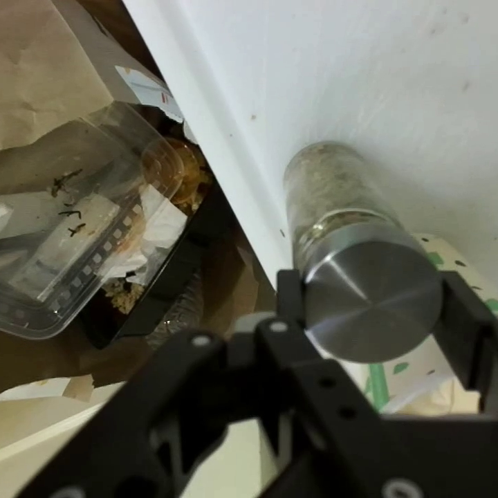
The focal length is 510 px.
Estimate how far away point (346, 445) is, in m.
0.078
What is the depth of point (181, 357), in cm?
11.1
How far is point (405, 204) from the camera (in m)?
0.261
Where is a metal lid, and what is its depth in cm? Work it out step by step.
Location: (371, 279)
Opposite edges: (373, 223), (373, 362)
Span in pixels = 362 − 223 = 139 px
Physical span ≈ 4.3 cm
Distance = focal length × physical span / span in pixels = 510 × 4.3 / 139 = 15.8 cm
